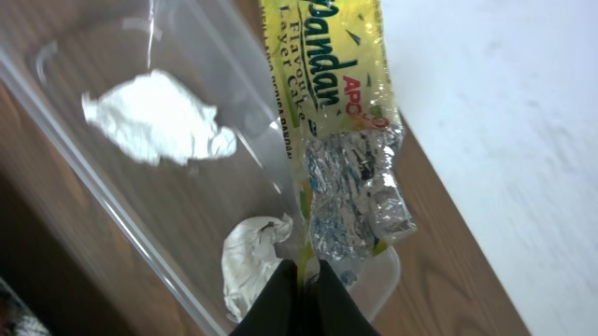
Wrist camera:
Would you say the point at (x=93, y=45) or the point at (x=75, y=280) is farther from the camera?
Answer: The point at (x=93, y=45)
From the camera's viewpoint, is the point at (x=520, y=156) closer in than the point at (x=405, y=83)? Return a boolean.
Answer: True
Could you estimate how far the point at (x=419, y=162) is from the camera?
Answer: Approximately 40.4 cm
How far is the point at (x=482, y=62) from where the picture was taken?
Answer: Approximately 30.2 cm
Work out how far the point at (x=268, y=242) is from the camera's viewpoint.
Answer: Approximately 25.5 cm
